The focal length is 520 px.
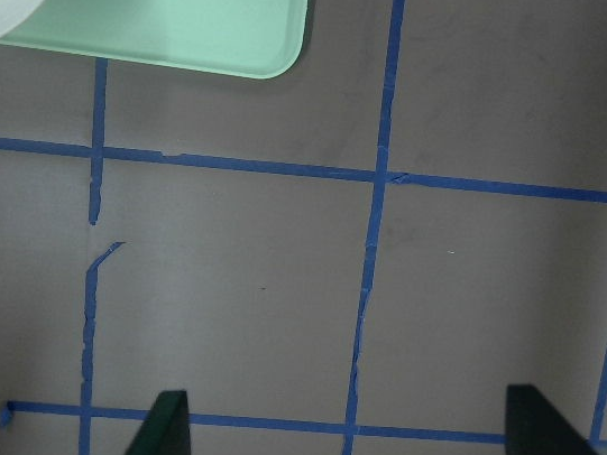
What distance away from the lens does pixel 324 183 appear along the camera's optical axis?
453mm

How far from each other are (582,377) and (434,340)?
0.484 feet

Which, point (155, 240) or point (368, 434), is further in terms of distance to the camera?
point (368, 434)

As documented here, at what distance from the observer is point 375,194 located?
45.6cm

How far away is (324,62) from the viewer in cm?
43.5

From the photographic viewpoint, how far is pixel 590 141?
17.90 inches

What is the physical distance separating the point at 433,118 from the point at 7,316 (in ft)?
1.354

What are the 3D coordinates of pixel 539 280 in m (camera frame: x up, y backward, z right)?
(-0.048, -0.474, 0.214)

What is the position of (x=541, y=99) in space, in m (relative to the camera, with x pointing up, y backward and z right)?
(0.111, -0.447, 0.206)

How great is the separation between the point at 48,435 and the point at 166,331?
149mm

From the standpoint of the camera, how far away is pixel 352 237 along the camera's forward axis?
46.1 centimetres

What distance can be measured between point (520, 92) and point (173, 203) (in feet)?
1.031

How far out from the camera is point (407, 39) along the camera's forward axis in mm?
435

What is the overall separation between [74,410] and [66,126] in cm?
25.7

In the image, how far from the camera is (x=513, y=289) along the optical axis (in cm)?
47.5

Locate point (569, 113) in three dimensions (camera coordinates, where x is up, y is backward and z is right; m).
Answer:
(0.099, -0.450, 0.232)

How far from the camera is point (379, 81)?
440mm

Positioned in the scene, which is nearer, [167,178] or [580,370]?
[167,178]

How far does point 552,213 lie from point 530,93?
108 mm

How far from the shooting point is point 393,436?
1.623 ft

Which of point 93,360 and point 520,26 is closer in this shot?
point 520,26
